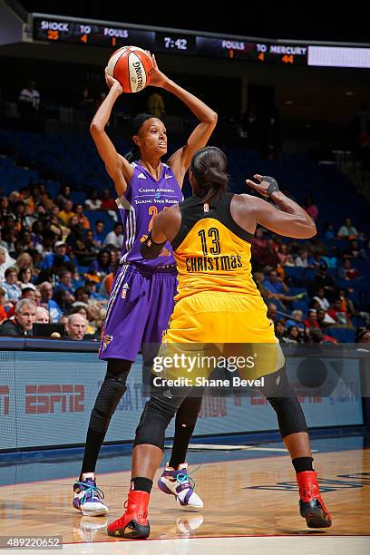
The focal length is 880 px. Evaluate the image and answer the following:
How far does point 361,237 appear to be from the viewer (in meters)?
21.7

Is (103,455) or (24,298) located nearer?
(103,455)

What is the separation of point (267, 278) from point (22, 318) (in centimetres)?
877

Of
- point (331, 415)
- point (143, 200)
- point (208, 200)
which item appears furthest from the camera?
point (331, 415)

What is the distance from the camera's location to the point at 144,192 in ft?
17.4

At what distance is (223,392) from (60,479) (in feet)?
11.1

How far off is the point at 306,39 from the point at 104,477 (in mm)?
17353

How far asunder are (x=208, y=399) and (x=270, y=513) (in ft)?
16.2

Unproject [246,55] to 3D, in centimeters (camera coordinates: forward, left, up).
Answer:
(2038, -141, 512)

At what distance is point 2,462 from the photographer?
7312 mm

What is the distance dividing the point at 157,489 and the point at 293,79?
66.3 ft

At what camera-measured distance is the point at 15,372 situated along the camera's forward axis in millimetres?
7859

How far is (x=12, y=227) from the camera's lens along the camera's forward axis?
553 inches

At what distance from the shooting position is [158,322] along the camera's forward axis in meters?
5.21

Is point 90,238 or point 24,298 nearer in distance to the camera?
point 24,298

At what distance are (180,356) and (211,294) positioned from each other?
0.33 metres

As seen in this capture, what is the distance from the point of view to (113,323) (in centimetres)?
512

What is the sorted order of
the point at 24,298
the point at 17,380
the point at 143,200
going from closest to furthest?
1. the point at 143,200
2. the point at 17,380
3. the point at 24,298

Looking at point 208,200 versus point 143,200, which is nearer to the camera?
point 208,200

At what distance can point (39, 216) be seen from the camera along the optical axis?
15398mm

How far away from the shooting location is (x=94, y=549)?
3.77 meters

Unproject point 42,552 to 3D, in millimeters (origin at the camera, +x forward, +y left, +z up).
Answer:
(3582, 580, -1117)

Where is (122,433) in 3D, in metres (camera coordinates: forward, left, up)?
(8.91, 0.63, -1.57)
